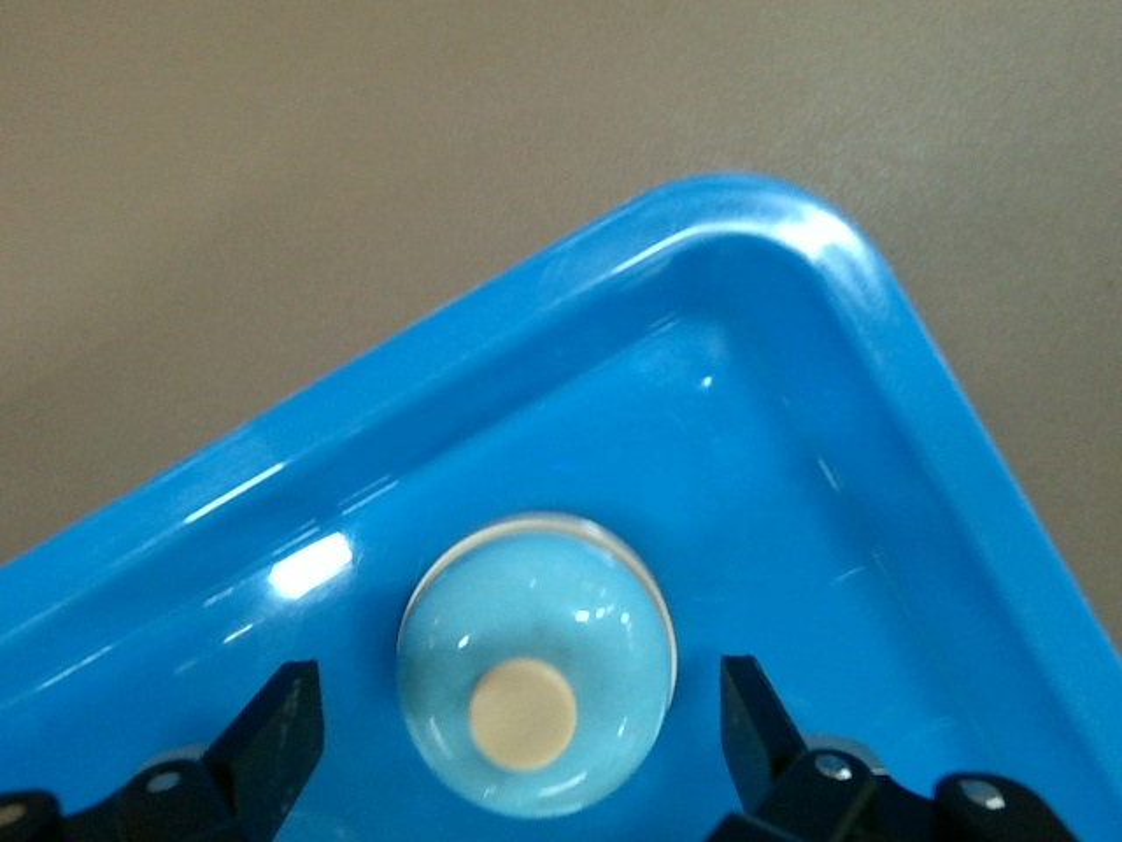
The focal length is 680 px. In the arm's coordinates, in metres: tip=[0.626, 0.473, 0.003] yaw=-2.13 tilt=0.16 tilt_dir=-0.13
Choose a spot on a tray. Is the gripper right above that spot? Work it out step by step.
Tray: pixel (707, 376)
Where the gripper would land: (520, 670)
Offset right in the picture ≈ 0.047 m
Offset up in the picture ≈ 0.071 m
Picture right, in the arm's axes = (cos(yaw), sin(yaw)) = (cos(-2.13), sin(-2.13)) = (-0.531, -0.848)
Picture up, in the arm's axes = (-sin(yaw), cos(yaw)) = (0.848, -0.531)
Move = offset right × picture right + offset up × picture up = 0.047 × (-0.531, -0.848) + 0.071 × (0.848, -0.531) = (0.035, -0.078) m
New position = tip + move = (0.626, 0.473) + (0.035, -0.078) = (0.661, 0.395) m
Length of the move = √(0.035² + (-0.078)²) = 0.085 m
Lined up (within 0.02 m)? 0.085 ≥ 0.02, so no
